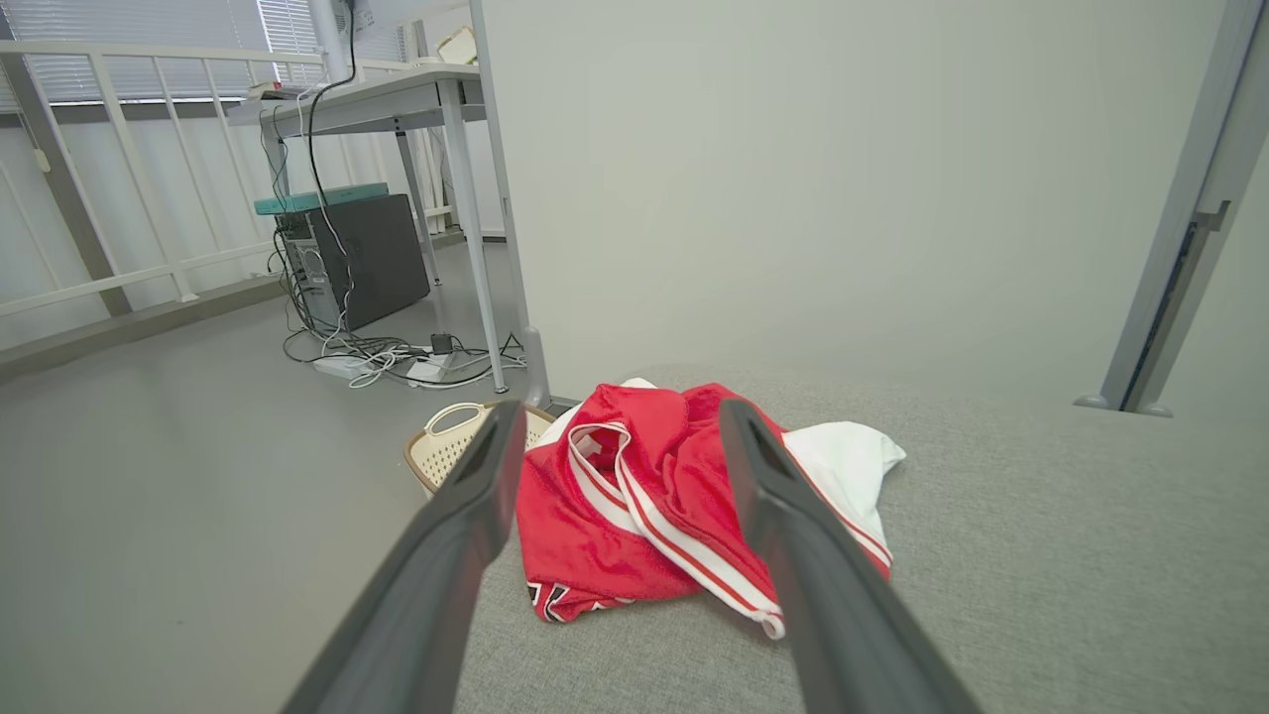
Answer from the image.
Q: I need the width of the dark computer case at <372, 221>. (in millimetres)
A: 482mm
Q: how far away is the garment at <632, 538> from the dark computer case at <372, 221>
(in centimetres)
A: 191.4cm
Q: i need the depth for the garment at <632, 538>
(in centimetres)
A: 25.8cm
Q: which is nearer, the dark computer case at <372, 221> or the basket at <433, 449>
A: the basket
